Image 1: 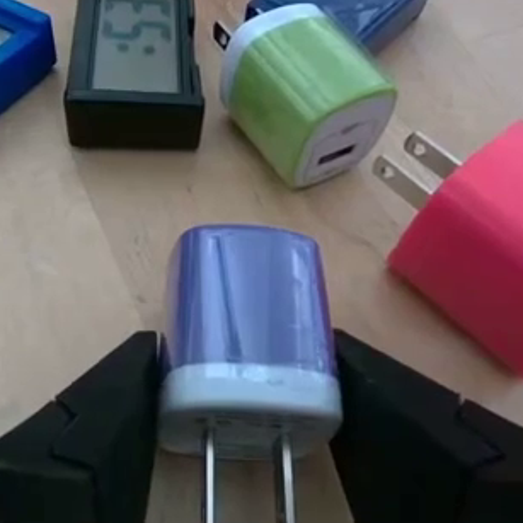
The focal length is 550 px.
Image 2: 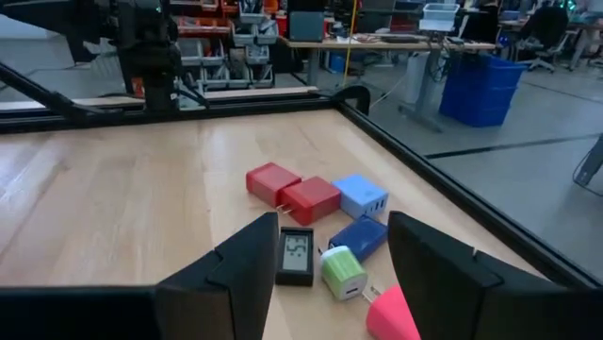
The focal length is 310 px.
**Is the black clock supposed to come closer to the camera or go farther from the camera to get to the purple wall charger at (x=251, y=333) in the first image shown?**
Closer

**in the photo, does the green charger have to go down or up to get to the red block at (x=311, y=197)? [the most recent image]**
Up

